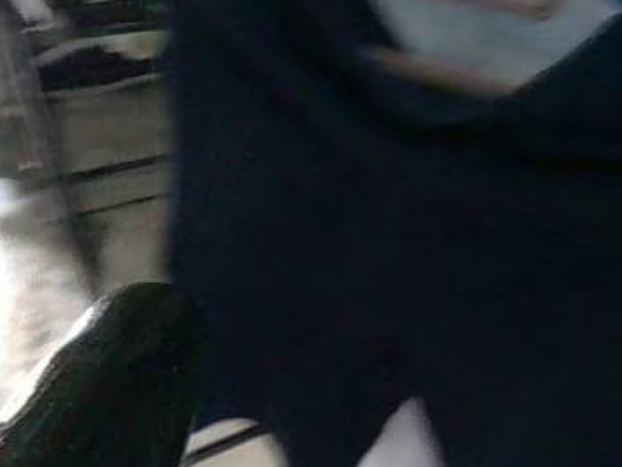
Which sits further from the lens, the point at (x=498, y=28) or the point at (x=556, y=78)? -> the point at (x=498, y=28)
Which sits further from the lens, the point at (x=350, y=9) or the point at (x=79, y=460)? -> the point at (x=350, y=9)
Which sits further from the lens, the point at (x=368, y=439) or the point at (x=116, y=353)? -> the point at (x=368, y=439)
